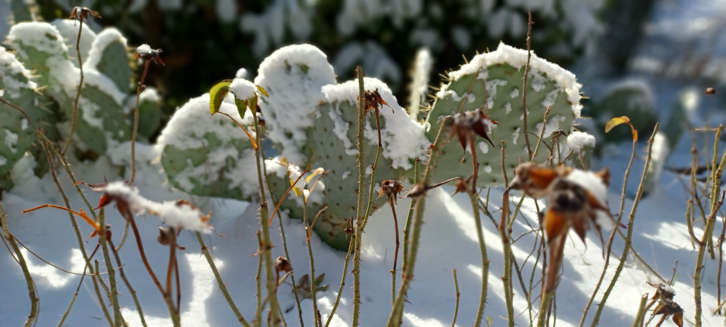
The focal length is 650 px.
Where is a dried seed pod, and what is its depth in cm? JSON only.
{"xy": [470, 126], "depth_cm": 51.2}
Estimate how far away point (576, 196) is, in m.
0.448
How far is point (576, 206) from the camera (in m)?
0.444
